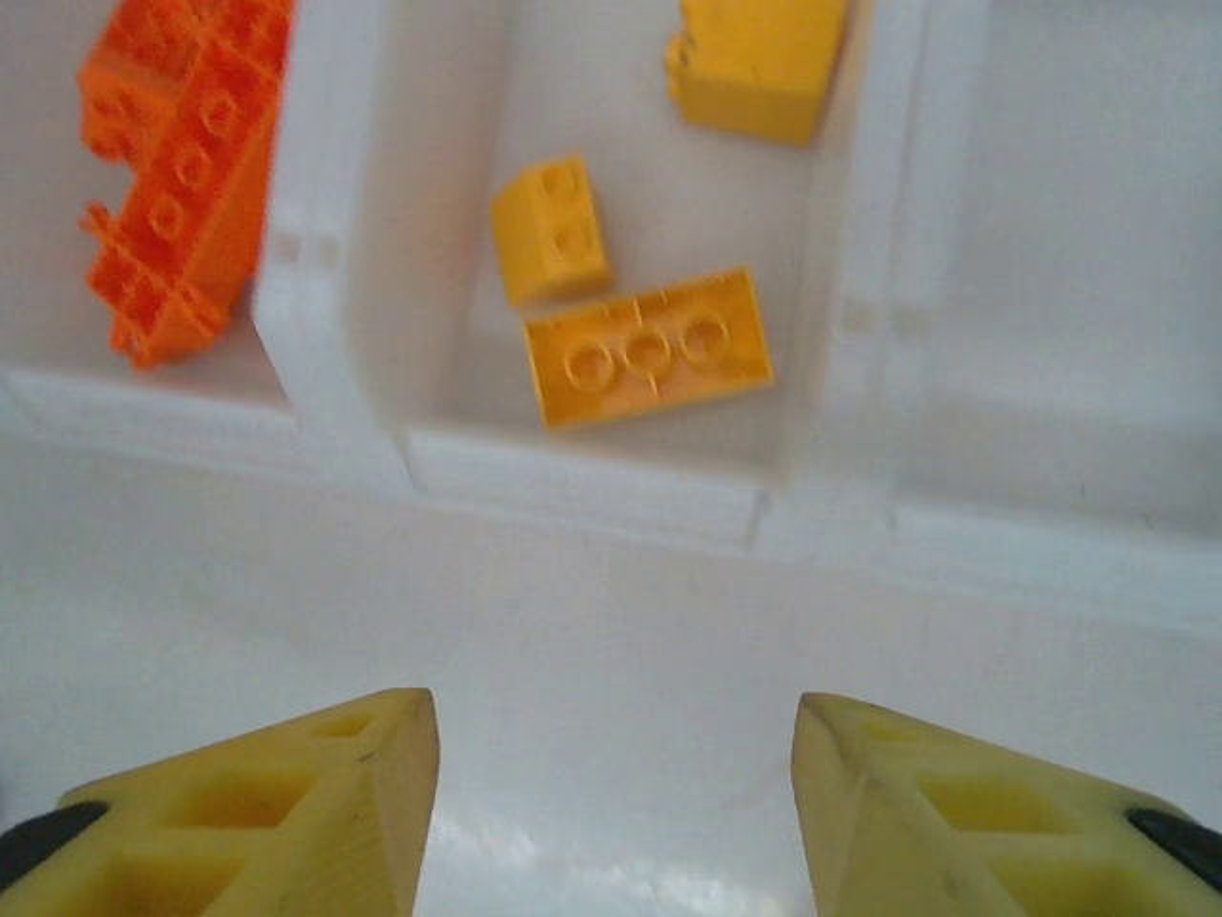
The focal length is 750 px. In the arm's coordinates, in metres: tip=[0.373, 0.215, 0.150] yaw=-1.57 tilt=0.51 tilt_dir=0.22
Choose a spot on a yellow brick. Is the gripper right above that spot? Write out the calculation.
Yellow brick: at (545, 218)
Spot straight below the gripper: (670, 583)
Offset right in the image ~ -0.032 m
Offset up in the image ~ 0.101 m
Image right, in the arm's axes = (cos(yaw), sin(yaw)) = (cos(-1.57), sin(-1.57)) = (0.001, -1.000)
Image up, in the arm's axes = (-sin(yaw), cos(yaw)) = (1.000, 0.001)
Move = offset right * image right + offset up * image up = -0.032 * (0.001, -1.000) + 0.101 * (1.000, 0.001) = (0.101, 0.032) m
Target = tip + move = (0.373, 0.215) + (0.101, 0.032) = (0.474, 0.247) m
Distance to move = sqrt(0.101**2 + 0.032**2) = 0.106 m
Lined up (within 0.02 m)? 0.106 >= 0.02, so no
